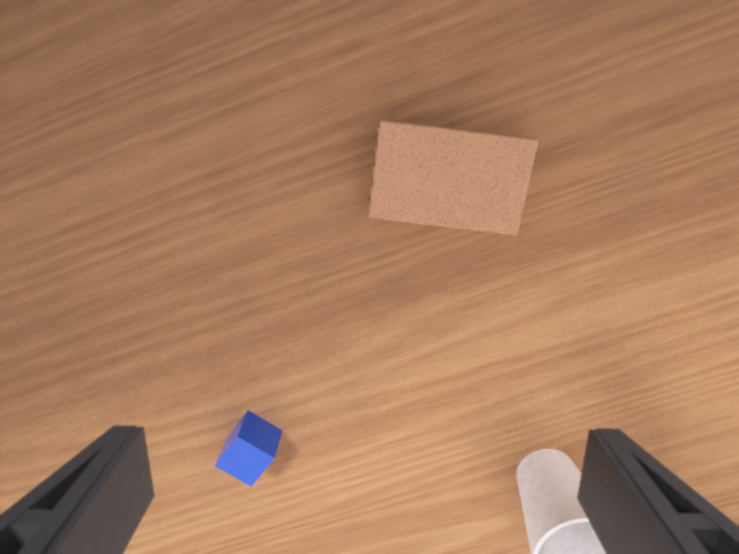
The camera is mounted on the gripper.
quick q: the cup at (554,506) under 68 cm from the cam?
Yes

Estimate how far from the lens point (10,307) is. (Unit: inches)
Maybe 14.9 in.

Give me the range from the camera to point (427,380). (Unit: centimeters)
39.5 cm from the camera.

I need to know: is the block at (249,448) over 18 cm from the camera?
Yes

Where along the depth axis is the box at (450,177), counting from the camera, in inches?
Roughly 12.6 in from the viewpoint.

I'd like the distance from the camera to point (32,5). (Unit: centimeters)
Point (32,5) sits about 30.9 cm away.

